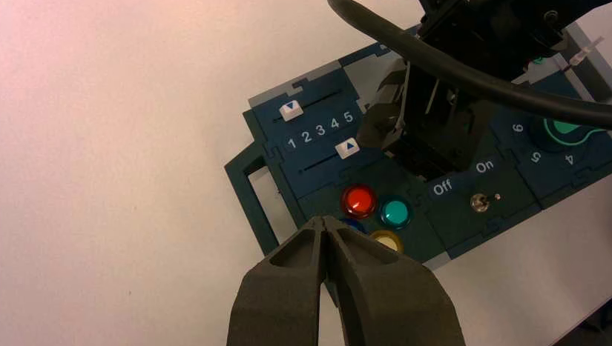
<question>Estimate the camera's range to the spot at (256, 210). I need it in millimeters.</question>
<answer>It's about 291 millimeters away.</answer>
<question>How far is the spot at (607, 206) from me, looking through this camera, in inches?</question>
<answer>Somewhere near 15.1 inches.</answer>
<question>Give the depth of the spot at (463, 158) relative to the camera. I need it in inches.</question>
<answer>Approximately 6.9 inches.</answer>
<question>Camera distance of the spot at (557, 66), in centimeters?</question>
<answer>About 32.6 centimeters.</answer>
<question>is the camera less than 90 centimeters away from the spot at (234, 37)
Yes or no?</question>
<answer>yes</answer>
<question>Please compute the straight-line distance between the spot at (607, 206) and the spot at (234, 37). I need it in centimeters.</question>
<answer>Straight line: 50.6 centimeters.</answer>
